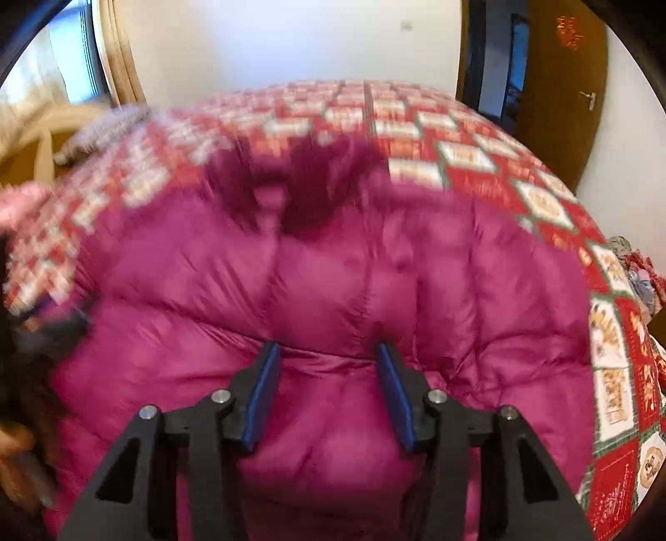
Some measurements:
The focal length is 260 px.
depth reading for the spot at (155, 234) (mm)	188
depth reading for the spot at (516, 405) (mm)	85
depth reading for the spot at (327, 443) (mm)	90
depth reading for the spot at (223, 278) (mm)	158
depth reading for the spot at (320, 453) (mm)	87
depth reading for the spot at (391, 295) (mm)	142
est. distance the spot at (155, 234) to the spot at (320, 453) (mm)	212
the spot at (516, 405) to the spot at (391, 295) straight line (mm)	93
